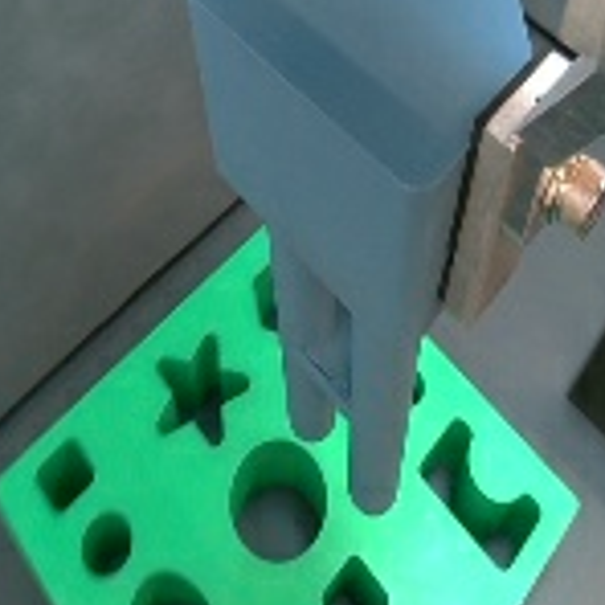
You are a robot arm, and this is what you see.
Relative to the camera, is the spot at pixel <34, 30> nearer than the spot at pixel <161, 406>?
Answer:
Nope
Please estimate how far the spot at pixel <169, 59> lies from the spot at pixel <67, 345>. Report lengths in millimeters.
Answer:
Just about 165 millimetres.
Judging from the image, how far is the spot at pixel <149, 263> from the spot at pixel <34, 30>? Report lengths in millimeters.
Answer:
Around 139 millimetres, point to point.
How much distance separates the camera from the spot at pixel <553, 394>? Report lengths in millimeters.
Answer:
Close to 434 millimetres.
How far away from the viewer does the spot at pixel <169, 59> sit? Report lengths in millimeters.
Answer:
455 millimetres from the camera.
